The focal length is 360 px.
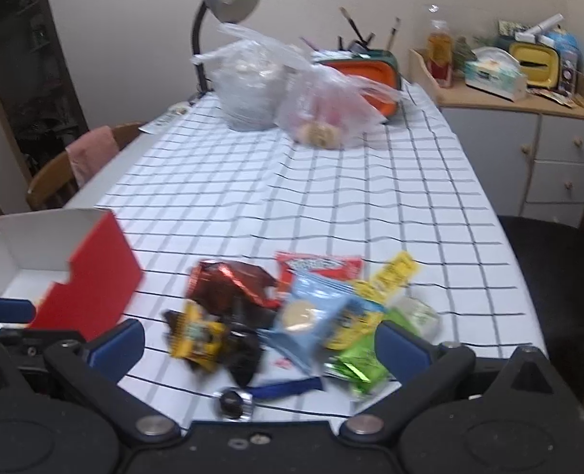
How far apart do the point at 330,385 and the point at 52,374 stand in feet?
0.862

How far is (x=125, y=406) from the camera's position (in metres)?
0.057

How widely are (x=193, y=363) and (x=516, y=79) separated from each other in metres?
0.934

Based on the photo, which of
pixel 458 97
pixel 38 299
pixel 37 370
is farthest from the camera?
pixel 458 97

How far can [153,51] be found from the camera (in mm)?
1059

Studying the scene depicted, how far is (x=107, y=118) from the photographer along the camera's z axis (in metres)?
1.240

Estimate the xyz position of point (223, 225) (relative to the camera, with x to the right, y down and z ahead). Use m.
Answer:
(-0.099, -0.017, 0.507)

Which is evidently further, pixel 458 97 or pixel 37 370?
pixel 458 97

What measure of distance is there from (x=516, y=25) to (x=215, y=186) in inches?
41.83

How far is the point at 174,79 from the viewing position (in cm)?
111.7

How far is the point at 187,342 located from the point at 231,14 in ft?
2.614

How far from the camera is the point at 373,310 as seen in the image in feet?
1.043

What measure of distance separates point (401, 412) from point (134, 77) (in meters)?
1.367

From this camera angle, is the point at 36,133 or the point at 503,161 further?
the point at 36,133

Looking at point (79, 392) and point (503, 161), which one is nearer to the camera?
point (79, 392)

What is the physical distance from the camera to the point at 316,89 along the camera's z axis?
24.26 inches

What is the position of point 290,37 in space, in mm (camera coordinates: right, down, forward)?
(5, -629, 995)

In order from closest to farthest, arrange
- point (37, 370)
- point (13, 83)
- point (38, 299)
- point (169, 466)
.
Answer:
point (169, 466)
point (37, 370)
point (38, 299)
point (13, 83)

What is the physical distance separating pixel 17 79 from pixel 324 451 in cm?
404.1

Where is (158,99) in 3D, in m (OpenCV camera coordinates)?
(-0.481, -0.508, 1.171)

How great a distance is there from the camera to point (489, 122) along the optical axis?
29.68 inches

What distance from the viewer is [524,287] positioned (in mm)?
341

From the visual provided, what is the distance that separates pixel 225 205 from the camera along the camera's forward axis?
0.548 meters
